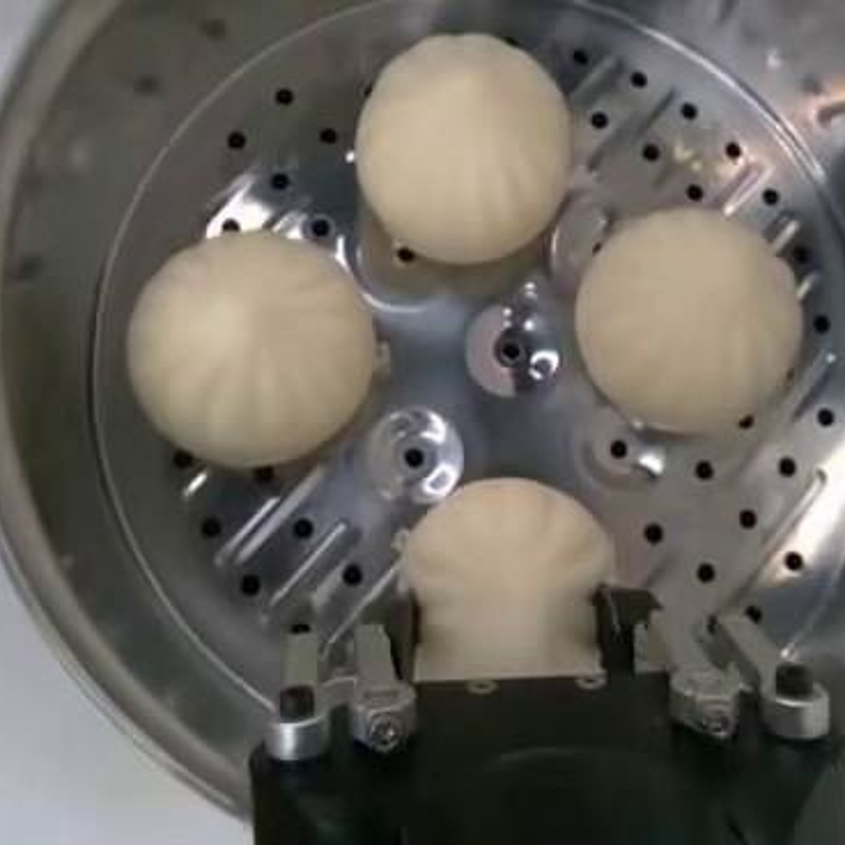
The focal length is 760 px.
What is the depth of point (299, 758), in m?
0.140
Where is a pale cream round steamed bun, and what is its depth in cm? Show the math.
Position in the image: (251, 340)
Endpoints: (141, 403), (359, 294)
Size in the image = √((359 − 141)² + (403 − 294)²) = 244 px
Actual size ≈ 7.4 cm
Depth = focal length × actual size / size in the image = 760 × 7.4 / 244 = 23.0 cm
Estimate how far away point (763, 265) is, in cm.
23.0
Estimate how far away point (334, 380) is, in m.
0.232
